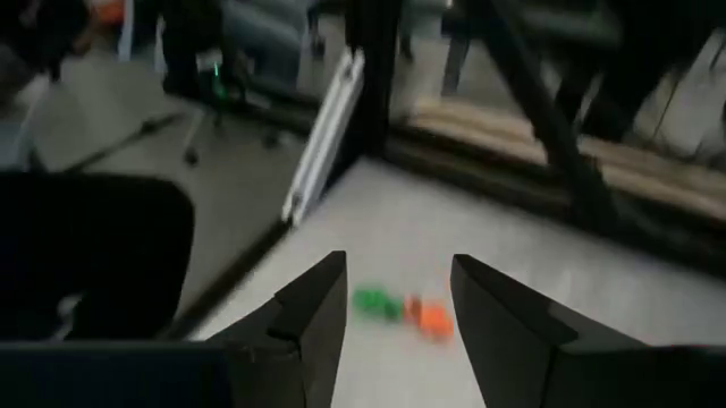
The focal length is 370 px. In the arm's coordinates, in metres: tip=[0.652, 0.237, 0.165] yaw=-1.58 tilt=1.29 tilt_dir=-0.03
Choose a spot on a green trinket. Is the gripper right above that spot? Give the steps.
Green trinket: at (372, 303)
Going straight down, the gripper lands: below the picture
Error right in the picture: about 0.003 m
Error up in the picture: about 0.079 m
Picture right, in the arm's axes = (cos(yaw), sin(yaw)) = (cos(-1.58), sin(-1.58)) = (-0.009, -1.000)
Picture up, in the arm's axes = (-sin(yaw), cos(yaw)) = (1.000, -0.009)
Move = error right * picture right + error up * picture up = 0.003 * (-0.009, -1.000) + 0.079 * (1.000, -0.009) = (0.079, -0.004) m
New position = tip + move = (0.652, 0.237) + (0.079, -0.004) = (0.731, 0.233) m
Distance to move = sqrt(0.079^2 + (-0.004)^2) = 0.079 m
Lined up (within 0.02 m)? 0.079 >= 0.02, so no
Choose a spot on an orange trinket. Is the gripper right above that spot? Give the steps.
Orange trinket: at (431, 320)
Going straight down, the gripper lands: below the picture
Error right in the picture: about 0.040 m
Error up in the picture: about 0.066 m
Picture right, in the arm's axes = (cos(yaw), sin(yaw)) = (cos(-1.58), sin(-1.58)) = (-0.009, -1.000)
Picture up, in the arm's axes = (-sin(yaw), cos(yaw)) = (1.000, -0.009)
Move = error right * picture right + error up * picture up = 0.040 * (-0.009, -1.000) + 0.066 * (1.000, -0.009) = (0.066, -0.041) m
New position = tip + move = (0.652, 0.237) + (0.066, -0.041) = (0.718, 0.196) m
Distance to move = sqrt(0.066^2 + (-0.041)^2) = 0.078 m
Lined up (within 0.02 m)? 0.078 >= 0.02, so no
